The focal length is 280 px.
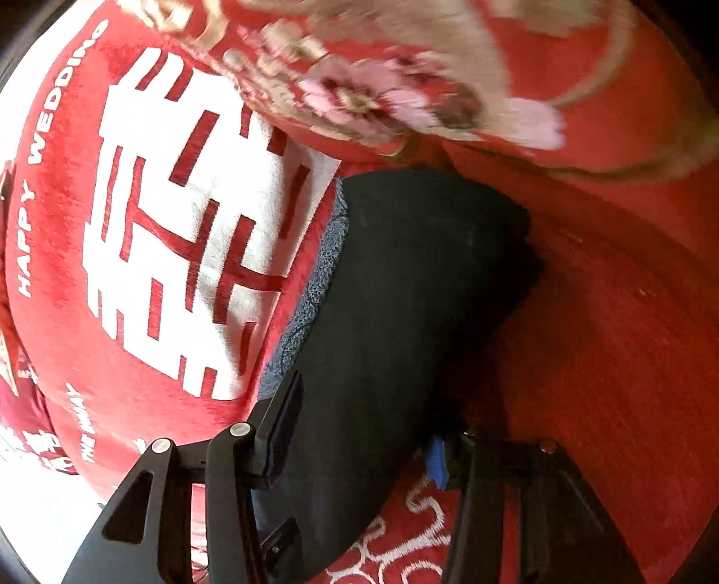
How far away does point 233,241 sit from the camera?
244 mm

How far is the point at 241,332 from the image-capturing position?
11.28 inches

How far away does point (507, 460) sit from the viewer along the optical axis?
2.45 inches

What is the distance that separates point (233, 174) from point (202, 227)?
0.057 meters

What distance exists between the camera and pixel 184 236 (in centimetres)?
22.6

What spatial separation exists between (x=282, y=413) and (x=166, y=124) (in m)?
0.276

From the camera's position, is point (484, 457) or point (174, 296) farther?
point (174, 296)

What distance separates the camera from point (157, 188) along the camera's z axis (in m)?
0.203

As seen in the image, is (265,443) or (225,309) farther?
(225,309)

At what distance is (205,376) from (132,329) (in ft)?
0.353

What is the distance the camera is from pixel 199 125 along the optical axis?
193 millimetres

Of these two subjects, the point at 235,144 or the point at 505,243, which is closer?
the point at 505,243

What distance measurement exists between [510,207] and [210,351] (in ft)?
1.005

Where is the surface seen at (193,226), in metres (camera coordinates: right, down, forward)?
(-0.152, -0.068, 0.225)

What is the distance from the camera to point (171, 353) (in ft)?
0.886

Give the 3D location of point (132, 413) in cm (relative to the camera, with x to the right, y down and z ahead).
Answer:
(-34.1, 17.6, 29.8)

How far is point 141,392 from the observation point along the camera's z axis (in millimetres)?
285

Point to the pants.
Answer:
(404, 292)
